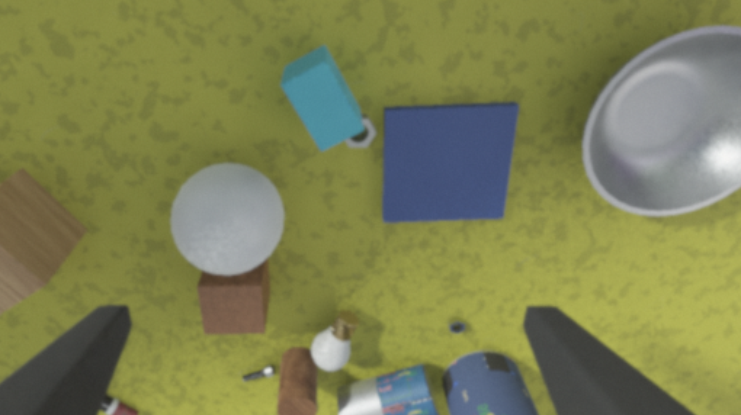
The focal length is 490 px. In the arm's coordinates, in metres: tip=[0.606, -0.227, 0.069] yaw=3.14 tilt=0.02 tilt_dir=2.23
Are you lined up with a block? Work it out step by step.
Block: pixel (321, 99)
Going straight down, the gripper lands at: (323, 98)
Error right in the image ≈ -0.001 m
Error up in the image ≈ 0.000 m
Image right, in the arm's axes = (cos(yaw), sin(yaw)) = (cos(3.14), sin(3.14)) = (-1.000, 0.002)
Image up, in the arm's axes = (-sin(yaw), cos(yaw)) = (-0.002, -1.000)
Move = error right × image right + error up × image up = -0.001 × (-1.000, 0.002) + 0.000 × (-0.002, -1.000) = (0.001, 0.000) m
New position = tip + move = (0.606, -0.227) + (0.001, 0.000) = (0.607, -0.227) m
Length of the move = √(0.001² + 0.000²) = 0.001 m
Lined up (within 0.02 m)? 0.001 < 0.02, so yes
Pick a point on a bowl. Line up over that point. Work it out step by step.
Bowl: pixel (687, 121)
Going straight down, the gripper lands at: (323, 98)
Error right in the image ≈ 0.192 m
Error up in the image ≈ -0.025 m
Image right, in the arm's axes = (cos(yaw), sin(yaw)) = (cos(3.14), sin(3.14)) = (-1.000, 0.002)
Image up, in the arm's axes = (-sin(yaw), cos(yaw)) = (-0.002, -1.000)
Move = error right × image right + error up × image up = 0.192 × (-1.000, 0.002) + (-0.025) × (-0.002, -1.000) = (-0.192, 0.025) m
New position = tip + move = (0.606, -0.227) + (-0.192, 0.025) = (0.414, -0.202) m
Length of the move = √((-0.192)² + 0.025²) = 0.194 m
Lined up before the move (within 0.02 m)? 0.194 ≥ 0.02, so no
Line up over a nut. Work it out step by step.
Nut: pixel (365, 137)
Going straight down, the gripper lands at: (323, 98)
Error right in the image ≈ 0.022 m
Error up in the image ≈ -0.031 m
Image right, in the arm's axes = (cos(yaw), sin(yaw)) = (cos(3.14), sin(3.14)) = (-1.000, 0.002)
Image up, in the arm's axes = (-sin(yaw), cos(yaw)) = (-0.002, -1.000)
Move = error right × image right + error up × image up = 0.022 × (-1.000, 0.002) + (-0.031) × (-0.002, -1.000) = (-0.022, 0.031) m
New position = tip + move = (0.606, -0.227) + (-0.022, 0.031) = (0.584, -0.196) m
Length of the move = √((-0.022)² + 0.031²) = 0.038 m
Lined up before the move (within 0.02 m)? 0.038 ≥ 0.02, so no
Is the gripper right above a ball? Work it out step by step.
Ball: pixel (227, 218)
Going straight down, the gripper lands at: (323, 98)
Error right in the image ≈ -0.045 m
Error up in the image ≈ -0.051 m
Image right, in the arm's axes = (cos(yaw), sin(yaw)) = (cos(3.14), sin(3.14)) = (-1.000, 0.002)
Image up, in the arm's axes = (-sin(yaw), cos(yaw)) = (-0.002, -1.000)
Move = error right × image right + error up × image up = -0.045 × (-1.000, 0.002) + (-0.051) × (-0.002, -1.000) = (0.045, 0.051) m
New position = tip + move = (0.606, -0.227) + (0.045, 0.051) = (0.651, -0.176) m
Length of the move = √(0.045² + 0.051²) = 0.068 m
Lined up (within 0.02 m)? 0.068 ≥ 0.02, so no
